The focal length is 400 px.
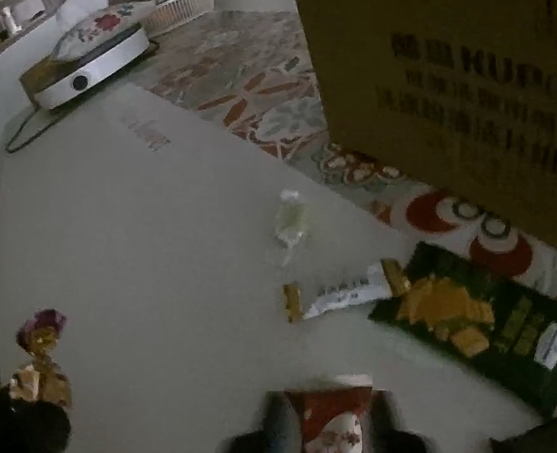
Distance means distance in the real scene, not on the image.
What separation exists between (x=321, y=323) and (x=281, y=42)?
0.435 meters

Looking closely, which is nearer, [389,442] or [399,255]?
[389,442]

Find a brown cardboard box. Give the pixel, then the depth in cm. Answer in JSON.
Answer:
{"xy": [533, 79], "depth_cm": 12.2}

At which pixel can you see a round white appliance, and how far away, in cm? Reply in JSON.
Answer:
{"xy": [97, 60], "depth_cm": 59.0}

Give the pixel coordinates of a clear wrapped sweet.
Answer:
(291, 227)

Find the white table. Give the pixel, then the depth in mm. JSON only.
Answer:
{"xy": [142, 253], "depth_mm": 254}

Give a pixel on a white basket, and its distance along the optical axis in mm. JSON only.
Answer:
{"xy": [184, 6], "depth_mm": 815}

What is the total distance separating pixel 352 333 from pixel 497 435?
0.076 meters

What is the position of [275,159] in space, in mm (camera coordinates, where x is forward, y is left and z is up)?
(282, 3, 48)

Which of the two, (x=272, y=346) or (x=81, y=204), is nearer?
(x=272, y=346)

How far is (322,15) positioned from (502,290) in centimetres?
16.4

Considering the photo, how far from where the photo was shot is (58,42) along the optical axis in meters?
0.629

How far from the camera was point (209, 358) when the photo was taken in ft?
0.590

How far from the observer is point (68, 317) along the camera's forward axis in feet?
0.773

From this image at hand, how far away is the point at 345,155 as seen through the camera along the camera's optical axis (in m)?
0.262

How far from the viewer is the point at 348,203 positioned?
228 mm

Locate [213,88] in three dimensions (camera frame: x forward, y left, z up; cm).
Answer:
(42.9, 7.6, 15.9)

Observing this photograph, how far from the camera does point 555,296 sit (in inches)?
5.80

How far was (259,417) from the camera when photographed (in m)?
0.151

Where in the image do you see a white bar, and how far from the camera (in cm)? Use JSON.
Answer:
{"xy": [341, 294], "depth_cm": 17.2}

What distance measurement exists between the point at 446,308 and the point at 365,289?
0.122 feet

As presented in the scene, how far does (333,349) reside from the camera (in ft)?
0.537
